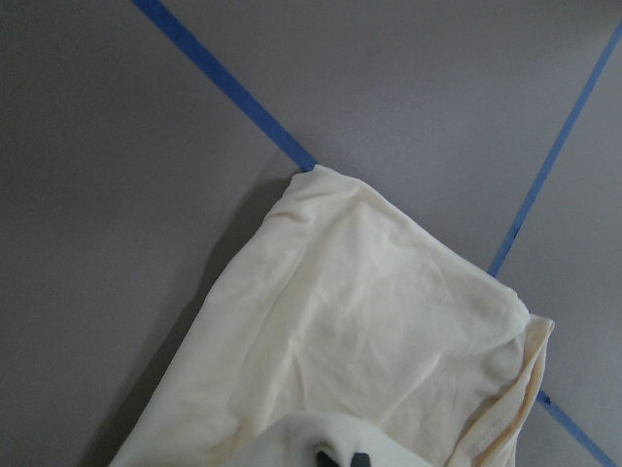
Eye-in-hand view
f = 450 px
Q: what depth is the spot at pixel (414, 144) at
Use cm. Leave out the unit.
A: 30.2
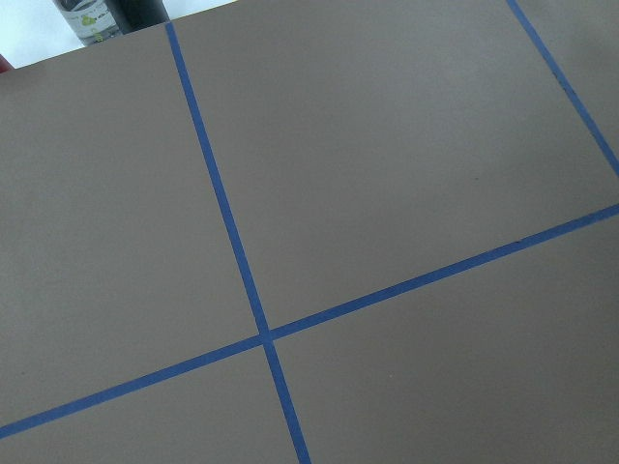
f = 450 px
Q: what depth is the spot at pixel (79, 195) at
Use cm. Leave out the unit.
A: 47.7
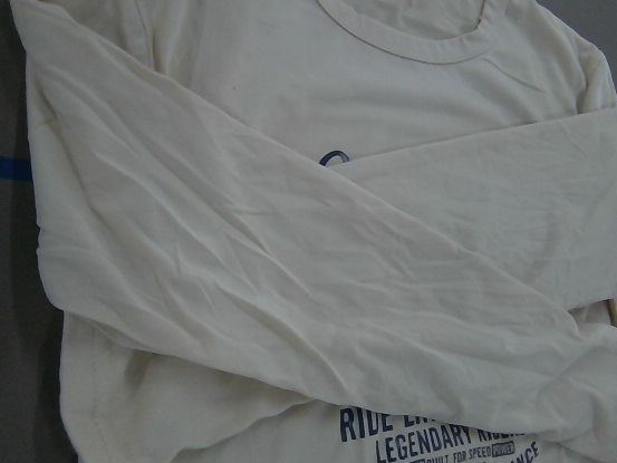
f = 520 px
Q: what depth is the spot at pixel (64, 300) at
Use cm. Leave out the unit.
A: 22.0
